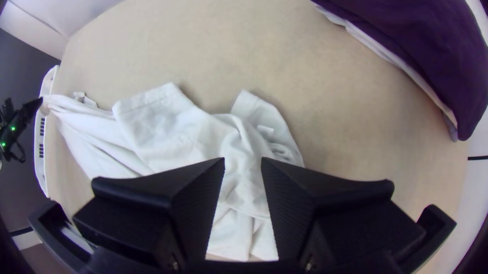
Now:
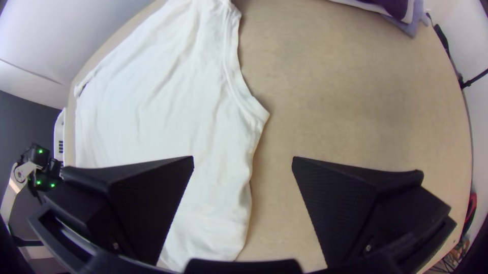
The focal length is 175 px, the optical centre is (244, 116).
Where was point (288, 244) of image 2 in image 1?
out of view
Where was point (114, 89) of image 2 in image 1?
[113, 76]
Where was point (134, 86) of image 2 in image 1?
[141, 86]
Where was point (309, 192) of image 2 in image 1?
on the gripper
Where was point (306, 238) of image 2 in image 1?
out of view
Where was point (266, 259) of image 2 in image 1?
out of view
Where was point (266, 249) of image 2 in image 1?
out of view
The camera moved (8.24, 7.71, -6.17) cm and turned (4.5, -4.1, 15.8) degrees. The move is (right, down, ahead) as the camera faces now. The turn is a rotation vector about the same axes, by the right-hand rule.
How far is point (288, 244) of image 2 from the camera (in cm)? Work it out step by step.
Same point in image 1: out of view, so can't triangulate
Depth ≈ 17.1 cm
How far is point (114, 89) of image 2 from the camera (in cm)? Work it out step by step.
Same point in image 1: (113, 76)
Lens distortion: too large to triangulate
Depth ≈ 33.3 cm
